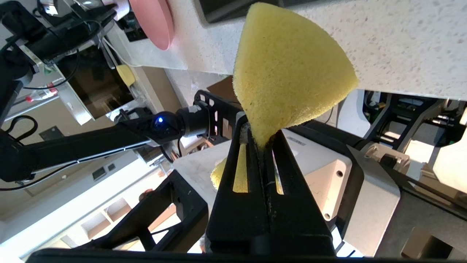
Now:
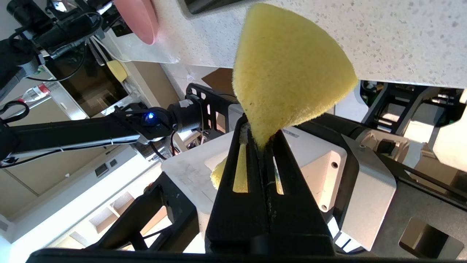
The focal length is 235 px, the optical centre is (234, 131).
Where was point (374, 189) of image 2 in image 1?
[378, 198]
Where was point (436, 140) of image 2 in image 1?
[436, 160]
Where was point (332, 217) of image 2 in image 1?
[334, 227]
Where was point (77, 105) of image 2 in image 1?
[84, 106]
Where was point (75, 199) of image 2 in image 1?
[70, 201]
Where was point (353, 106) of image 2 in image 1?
[356, 122]
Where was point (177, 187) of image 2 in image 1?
[188, 184]
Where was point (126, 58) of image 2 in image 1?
[136, 63]
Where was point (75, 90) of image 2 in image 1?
[83, 91]
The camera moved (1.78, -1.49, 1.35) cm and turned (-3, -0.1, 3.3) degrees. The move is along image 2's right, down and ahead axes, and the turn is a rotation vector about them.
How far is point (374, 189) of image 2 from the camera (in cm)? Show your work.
In image 1: (378, 198)
Lens distortion: small
Without the rotation = (378, 198) rotated by (3, 0.1, -3.3) degrees = (380, 177)
Disparity in y = 177 - 189 = -12 px
Pixels from centre = 177 - 131 = 46 px
Depth = (focal length × move down - pixels from centre × move ahead) / disparity = (235 × (-1.49) - 46 × 1.35) / (-12) = (-350.15 - 62.1) / (-12) = -412.25 / (-12) = 34.4 cm
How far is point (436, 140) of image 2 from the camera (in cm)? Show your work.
In image 1: (436, 160)
Lens distortion: small
Without the rotation = (436, 160) rotated by (3, 0.1, -3.3) degrees = (437, 136)
Disparity in y = 136 - 140 = -4 px, too small to triangulate
Depth ≈ 90.4 cm
